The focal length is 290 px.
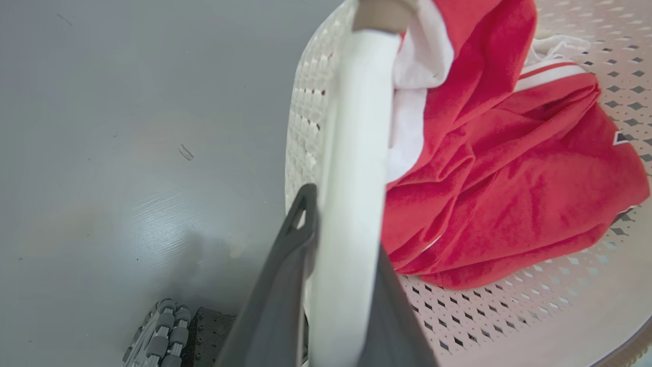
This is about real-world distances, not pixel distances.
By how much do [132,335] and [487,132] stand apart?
0.62 meters

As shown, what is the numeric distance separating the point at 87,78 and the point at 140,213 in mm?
188

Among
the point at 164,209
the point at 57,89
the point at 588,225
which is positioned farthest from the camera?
the point at 164,209

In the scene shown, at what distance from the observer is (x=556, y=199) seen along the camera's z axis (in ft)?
0.64

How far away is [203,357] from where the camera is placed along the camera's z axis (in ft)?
1.35

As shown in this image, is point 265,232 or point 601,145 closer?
point 601,145

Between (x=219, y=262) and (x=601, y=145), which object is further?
(x=219, y=262)

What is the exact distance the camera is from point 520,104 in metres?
0.19

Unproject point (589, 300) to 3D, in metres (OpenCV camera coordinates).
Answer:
(0.189, 0.084, 0.202)

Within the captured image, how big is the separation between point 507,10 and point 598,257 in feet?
0.69

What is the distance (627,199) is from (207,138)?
16.62 inches

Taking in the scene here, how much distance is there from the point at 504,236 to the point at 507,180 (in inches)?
1.51

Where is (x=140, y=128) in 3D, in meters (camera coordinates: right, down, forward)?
(-0.236, -0.070, 0.350)

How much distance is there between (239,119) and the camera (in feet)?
1.27

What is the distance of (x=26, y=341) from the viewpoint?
43.4 cm

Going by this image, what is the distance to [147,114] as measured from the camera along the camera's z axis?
0.35 m

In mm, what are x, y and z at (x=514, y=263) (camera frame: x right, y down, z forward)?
(134, 57, 204)

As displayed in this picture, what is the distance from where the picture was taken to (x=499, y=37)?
124 mm

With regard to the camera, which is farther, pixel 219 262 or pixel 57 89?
pixel 219 262

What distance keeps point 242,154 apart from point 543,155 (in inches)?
13.56

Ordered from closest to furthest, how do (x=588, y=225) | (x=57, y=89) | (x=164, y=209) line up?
1. (x=588, y=225)
2. (x=57, y=89)
3. (x=164, y=209)

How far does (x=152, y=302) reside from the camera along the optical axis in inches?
18.21

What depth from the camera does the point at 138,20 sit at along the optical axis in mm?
318
